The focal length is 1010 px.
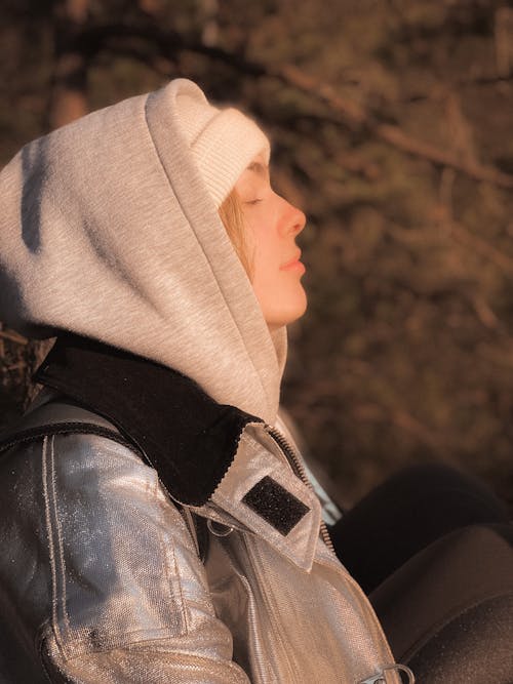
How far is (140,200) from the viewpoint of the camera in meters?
1.55

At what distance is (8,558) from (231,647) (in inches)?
12.4

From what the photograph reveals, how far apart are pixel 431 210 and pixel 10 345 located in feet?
10.3

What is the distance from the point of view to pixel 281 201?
6.16ft

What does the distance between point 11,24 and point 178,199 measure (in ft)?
13.3

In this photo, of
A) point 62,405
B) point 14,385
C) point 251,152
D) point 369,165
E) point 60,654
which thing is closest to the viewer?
point 60,654

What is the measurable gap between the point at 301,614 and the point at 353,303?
185 inches

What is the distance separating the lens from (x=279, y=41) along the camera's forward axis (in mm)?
5320

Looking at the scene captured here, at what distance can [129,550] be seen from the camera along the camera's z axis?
128 cm

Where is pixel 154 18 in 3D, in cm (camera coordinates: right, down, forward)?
(-51, -160, 504)

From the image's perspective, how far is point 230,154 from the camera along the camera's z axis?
173 centimetres

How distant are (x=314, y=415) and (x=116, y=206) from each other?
4.55 metres

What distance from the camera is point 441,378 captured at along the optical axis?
6473 mm

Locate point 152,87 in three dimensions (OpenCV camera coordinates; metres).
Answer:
(-0.50, -1.23, 4.90)

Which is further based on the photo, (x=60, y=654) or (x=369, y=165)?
(x=369, y=165)

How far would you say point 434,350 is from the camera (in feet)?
20.6

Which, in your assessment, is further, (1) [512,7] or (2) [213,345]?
(1) [512,7]

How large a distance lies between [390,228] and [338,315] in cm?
81

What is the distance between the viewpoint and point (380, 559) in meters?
2.22

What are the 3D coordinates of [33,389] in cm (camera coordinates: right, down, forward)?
(-47, 10, 213)

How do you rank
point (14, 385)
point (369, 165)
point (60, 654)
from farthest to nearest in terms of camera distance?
point (369, 165), point (14, 385), point (60, 654)

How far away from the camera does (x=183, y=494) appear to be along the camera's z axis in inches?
55.4

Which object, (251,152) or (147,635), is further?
(251,152)
